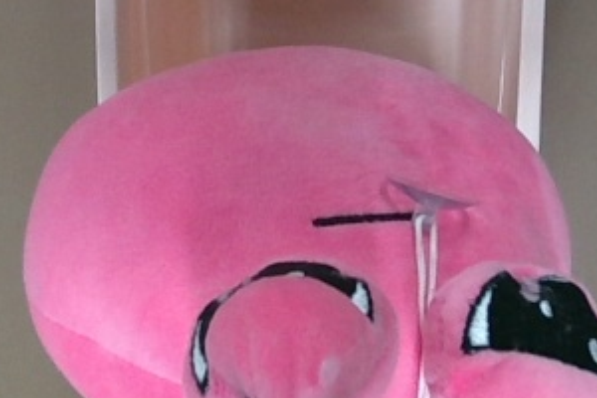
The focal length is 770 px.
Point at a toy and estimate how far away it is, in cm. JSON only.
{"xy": [307, 233], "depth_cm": 19.5}
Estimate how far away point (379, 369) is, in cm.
15.6
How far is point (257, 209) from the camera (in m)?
0.20
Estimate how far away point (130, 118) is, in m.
0.22
